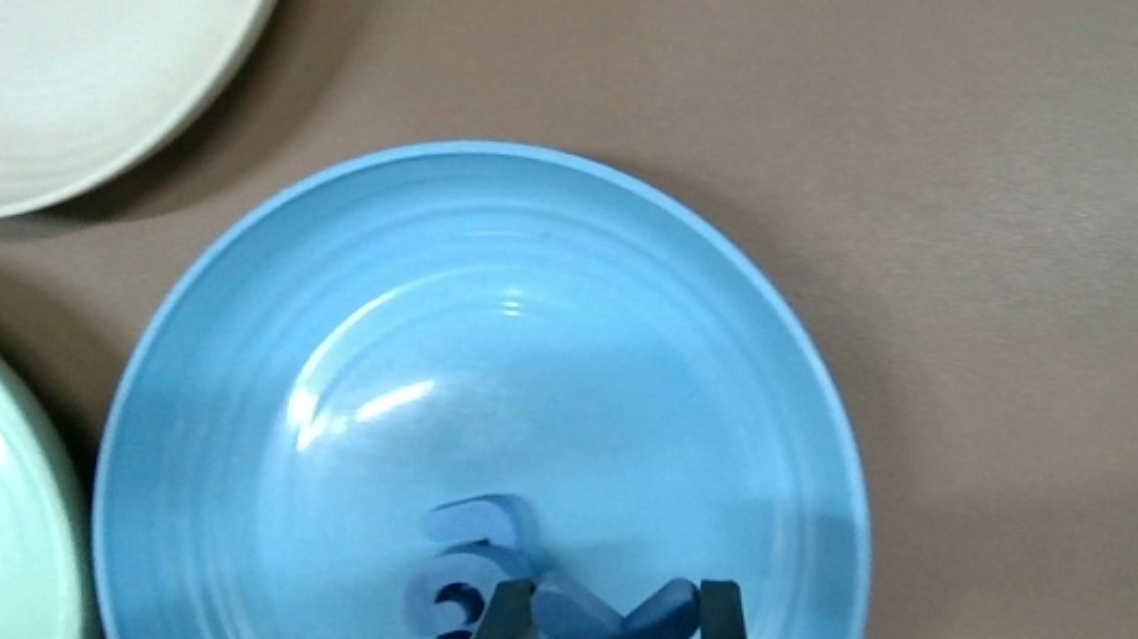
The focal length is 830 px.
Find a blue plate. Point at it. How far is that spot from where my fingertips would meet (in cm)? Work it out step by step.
Where the fingertips would meet: pixel (616, 622), depth: about 16.4 cm
Blue plate: pixel (444, 322), depth: about 22.6 cm
Ahead = object depth - fingertip depth = 22.6 - 16.4 = 6.2 cm
Right of the fingertips: about -5.1 cm
Down from the fingertips: about -5.9 cm
Straight-line distance = sqrt(ahead^2 + right^2 + down^2) = sqrt(6.2^2 + (-5.1)^2 + (-5.9)^2) = 10.0 cm
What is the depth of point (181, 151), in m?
0.241
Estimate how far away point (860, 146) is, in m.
0.218
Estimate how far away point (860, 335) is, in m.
0.219
